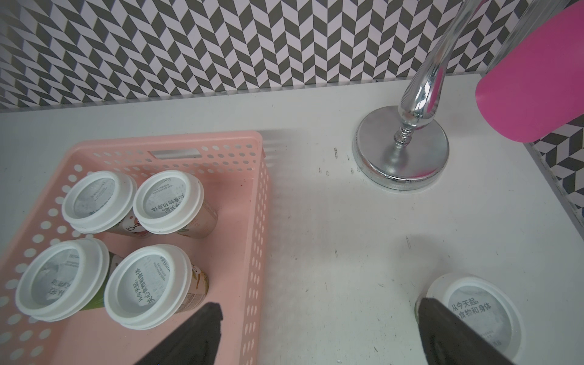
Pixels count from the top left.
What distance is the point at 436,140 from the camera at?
32.7 centimeters
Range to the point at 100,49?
36.2 centimeters
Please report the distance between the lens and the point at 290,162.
34.2 centimeters
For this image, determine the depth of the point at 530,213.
29.1 centimeters
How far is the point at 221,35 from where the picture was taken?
35.1 centimeters
